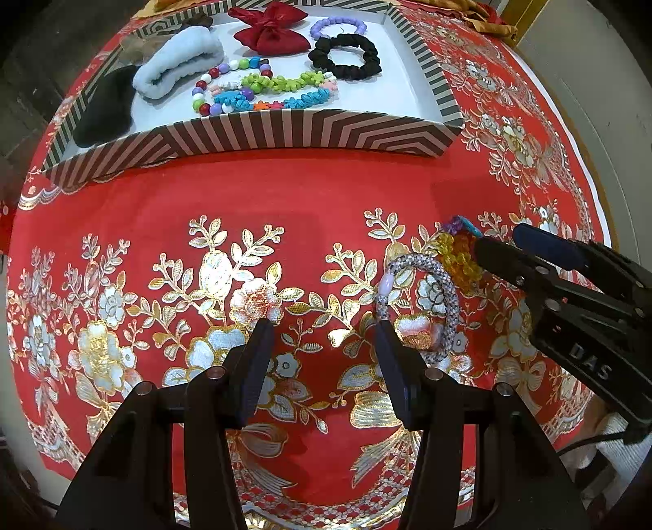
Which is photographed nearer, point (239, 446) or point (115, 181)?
point (239, 446)

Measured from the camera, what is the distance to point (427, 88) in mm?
148

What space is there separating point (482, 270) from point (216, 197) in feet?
0.57

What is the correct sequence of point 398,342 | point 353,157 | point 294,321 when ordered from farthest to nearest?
point 353,157
point 294,321
point 398,342

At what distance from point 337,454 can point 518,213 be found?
0.721 feet

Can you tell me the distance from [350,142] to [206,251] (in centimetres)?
10.7

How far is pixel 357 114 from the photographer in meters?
0.11

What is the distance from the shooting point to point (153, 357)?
4.63 inches

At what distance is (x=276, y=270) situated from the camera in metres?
0.13

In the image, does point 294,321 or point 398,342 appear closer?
point 398,342

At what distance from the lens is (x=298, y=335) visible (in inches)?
5.05

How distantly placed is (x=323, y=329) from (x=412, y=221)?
0.274 ft

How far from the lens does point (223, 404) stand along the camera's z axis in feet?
0.22

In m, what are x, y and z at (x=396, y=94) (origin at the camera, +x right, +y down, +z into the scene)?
(0.059, -0.139, 0.162)

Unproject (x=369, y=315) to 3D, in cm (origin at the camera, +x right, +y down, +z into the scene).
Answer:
(2.5, 2.6, 13.3)

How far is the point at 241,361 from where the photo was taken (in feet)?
0.28

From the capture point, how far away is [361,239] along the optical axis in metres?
0.14

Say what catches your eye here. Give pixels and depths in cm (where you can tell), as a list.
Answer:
- grey-and-white braided hair tie (448, 301)
- purple bead bracelet (338, 27)
- pale blue fluffy band (175, 61)
- black scrunchie (346, 56): 16.8 cm
- striped tray (285, 135): 13.0 cm
- red bow (268, 29)
